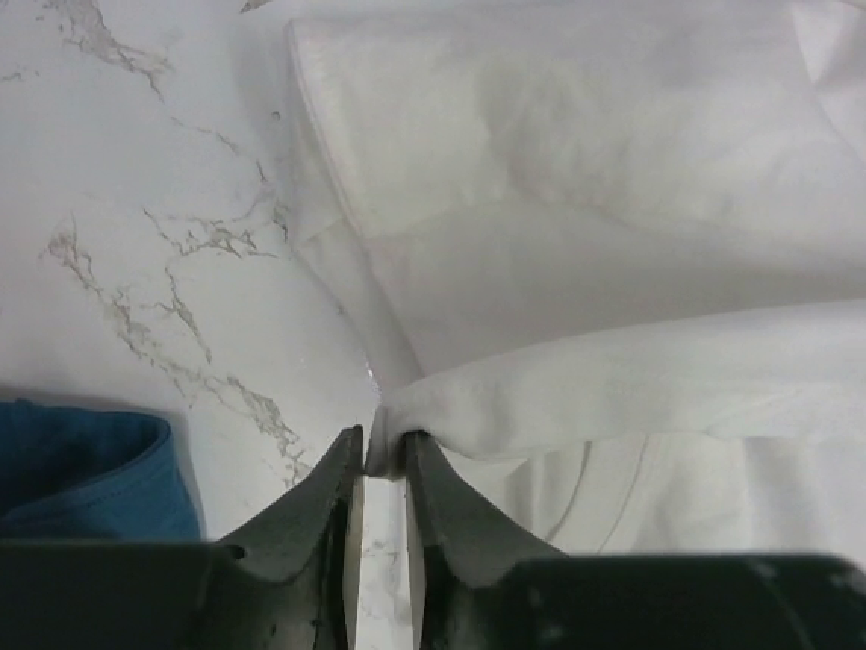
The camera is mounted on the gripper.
What side-to-side motion aligns the claw with the cloth near (29, 470)? In mm, please. No need to be exact.
=> 134 millimetres left.
Tool tip moves 49 millimetres along its heading. Still short of the cloth near (29, 470) afterwards? (yes/no)
=> No.
